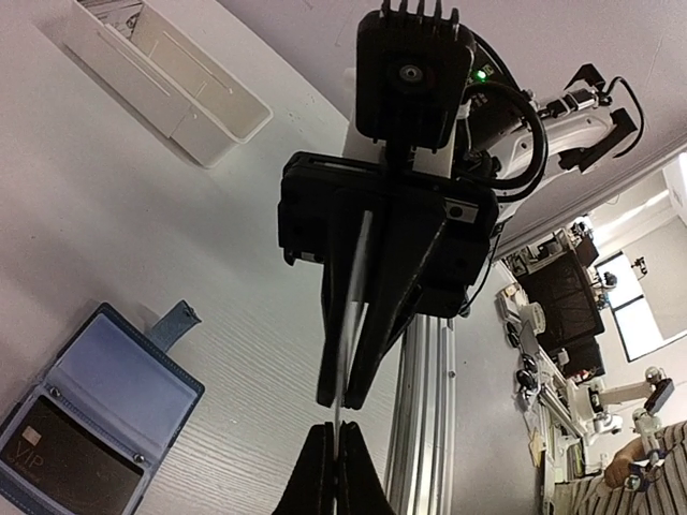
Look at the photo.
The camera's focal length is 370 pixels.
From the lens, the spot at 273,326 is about 35.0 cm away.
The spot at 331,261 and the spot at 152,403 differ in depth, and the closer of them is the spot at 331,261.
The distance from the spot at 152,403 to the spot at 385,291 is 20.2 cm.
